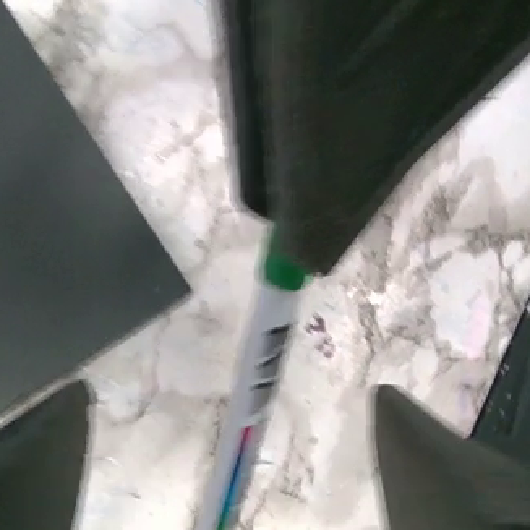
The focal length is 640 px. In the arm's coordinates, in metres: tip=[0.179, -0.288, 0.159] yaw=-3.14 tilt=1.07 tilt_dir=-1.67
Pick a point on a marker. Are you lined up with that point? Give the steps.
Marker: at (277, 299)
Spot straight below the gripper: (231, 399)
Gap right in the image ~ 0.008 m
Gap up in the image ~ 0.020 m
Image right, in the arm's axes = (cos(yaw), sin(yaw)) = (cos(-3.14), sin(-3.14)) = (-1.000, -0.002)
Image up, in the arm's axes = (-sin(yaw), cos(yaw)) = (0.002, -1.000)
Move = gap right * image right + gap up * image up = 0.008 * (-1.000, -0.002) + 0.020 * (0.002, -1.000) = (-0.008, -0.020) m
Goal = tip + move = (0.179, -0.288) + (-0.008, -0.020) = (0.171, -0.308) m
Length of the move = sqrt((-0.008)**2 + (-0.020)**2) = 0.022 m
Lined up (within 0.02 m)? 0.022 >= 0.02, so no
